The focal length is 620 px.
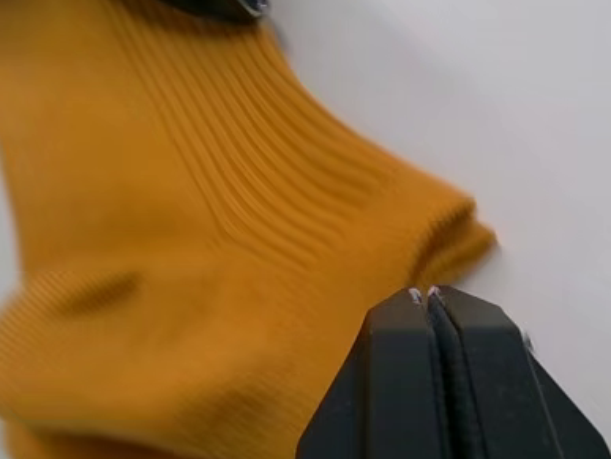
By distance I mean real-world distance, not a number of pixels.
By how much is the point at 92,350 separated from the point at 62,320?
1.2 cm

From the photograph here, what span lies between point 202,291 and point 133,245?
2.5cm

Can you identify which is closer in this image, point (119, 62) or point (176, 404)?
point (176, 404)

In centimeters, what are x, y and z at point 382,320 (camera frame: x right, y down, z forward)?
(1.0, 1.2, 7.8)

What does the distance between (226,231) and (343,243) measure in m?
0.030

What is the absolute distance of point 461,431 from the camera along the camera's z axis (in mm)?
62

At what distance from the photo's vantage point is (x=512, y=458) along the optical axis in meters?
0.058

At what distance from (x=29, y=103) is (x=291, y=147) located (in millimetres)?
83

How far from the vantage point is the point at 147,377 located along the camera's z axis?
0.390 feet

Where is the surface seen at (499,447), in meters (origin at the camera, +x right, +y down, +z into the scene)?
(0.019, 0.021, 0.058)

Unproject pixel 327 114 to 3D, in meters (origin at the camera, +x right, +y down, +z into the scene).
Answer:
(0.006, -0.029, 0.156)

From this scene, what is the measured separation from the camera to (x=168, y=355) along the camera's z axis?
0.124 m

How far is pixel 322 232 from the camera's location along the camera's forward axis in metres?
0.136

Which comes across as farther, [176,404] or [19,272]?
[19,272]

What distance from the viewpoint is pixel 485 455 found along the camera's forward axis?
5.9 cm

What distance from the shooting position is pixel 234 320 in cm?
12.8

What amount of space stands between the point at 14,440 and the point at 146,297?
0.119 feet

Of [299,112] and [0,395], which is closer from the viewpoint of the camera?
[0,395]

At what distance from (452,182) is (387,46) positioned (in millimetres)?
59

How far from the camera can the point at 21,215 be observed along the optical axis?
0.164 metres

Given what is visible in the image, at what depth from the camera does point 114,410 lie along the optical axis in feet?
0.371
